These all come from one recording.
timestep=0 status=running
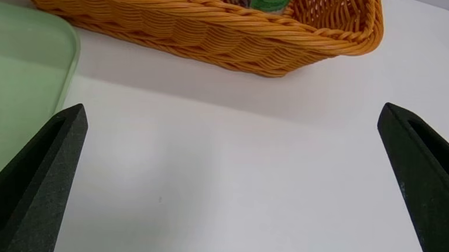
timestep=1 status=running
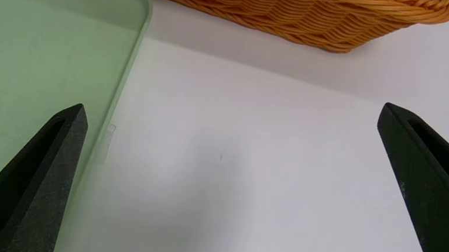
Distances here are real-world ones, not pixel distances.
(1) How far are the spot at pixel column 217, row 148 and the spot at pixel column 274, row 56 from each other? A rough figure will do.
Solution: 10 cm.
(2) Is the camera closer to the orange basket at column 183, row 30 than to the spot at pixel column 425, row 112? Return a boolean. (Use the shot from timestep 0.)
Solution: True
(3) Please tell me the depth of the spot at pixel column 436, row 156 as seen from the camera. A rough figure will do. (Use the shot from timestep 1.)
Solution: 9 cm.
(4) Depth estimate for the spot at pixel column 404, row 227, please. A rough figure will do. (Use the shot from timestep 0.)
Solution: 31 cm.
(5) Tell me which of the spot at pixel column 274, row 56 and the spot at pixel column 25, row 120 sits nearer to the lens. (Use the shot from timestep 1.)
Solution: The spot at pixel column 25, row 120.
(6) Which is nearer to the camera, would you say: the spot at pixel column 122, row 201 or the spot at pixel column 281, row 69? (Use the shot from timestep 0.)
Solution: The spot at pixel column 122, row 201.
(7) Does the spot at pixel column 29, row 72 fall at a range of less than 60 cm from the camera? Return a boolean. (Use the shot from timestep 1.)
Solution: True
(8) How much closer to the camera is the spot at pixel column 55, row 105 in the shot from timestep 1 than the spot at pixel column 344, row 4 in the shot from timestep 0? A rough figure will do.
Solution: 5 cm.
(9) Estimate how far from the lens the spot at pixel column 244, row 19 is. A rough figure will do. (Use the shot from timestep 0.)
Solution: 24 cm.
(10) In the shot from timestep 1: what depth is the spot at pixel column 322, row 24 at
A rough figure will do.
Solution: 30 cm.
